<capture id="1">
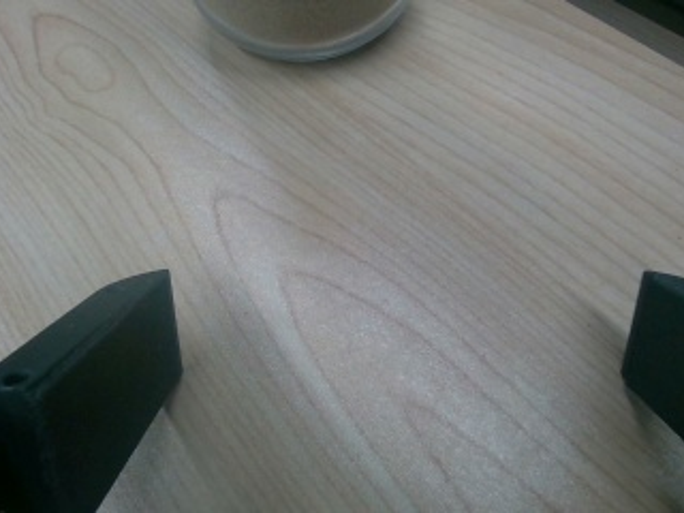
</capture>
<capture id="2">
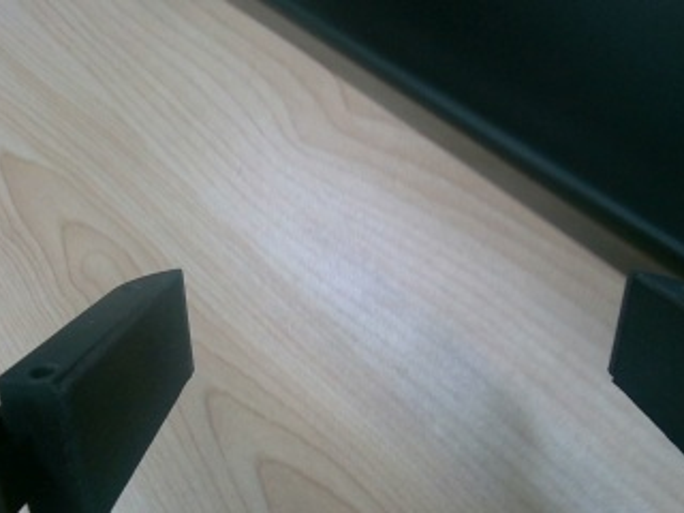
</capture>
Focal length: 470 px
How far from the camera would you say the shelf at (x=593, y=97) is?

0.143 m

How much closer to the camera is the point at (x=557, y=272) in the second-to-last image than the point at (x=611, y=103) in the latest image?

0.056 m

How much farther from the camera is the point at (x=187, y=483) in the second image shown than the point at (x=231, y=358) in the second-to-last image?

0.038 m

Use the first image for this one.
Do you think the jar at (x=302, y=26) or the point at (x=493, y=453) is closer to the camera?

the point at (x=493, y=453)

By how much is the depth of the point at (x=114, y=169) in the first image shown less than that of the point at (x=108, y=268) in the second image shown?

0.047 m

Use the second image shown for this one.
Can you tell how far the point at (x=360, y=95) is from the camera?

0.165 m

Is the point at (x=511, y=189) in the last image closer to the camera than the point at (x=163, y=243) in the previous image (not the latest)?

no

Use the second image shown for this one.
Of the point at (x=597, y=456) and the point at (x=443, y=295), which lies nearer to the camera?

the point at (x=597, y=456)

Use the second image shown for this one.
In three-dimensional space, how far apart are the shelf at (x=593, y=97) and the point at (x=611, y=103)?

0.006 m

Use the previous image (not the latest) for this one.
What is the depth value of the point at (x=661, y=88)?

0.104 m

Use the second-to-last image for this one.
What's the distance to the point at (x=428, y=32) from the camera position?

0.116 m

